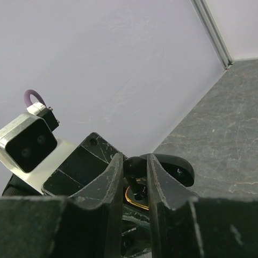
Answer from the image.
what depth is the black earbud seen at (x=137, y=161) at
Approximately 14.7 centimeters.

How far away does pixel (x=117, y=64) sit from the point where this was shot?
I'd say 66.5 centimeters.

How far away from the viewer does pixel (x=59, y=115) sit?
Pixel (x=59, y=115) sits about 62.4 centimeters away.

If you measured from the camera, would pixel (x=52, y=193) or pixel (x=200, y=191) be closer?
Pretty sure it's pixel (x=52, y=193).

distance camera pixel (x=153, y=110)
I'd say 75.0 centimeters.

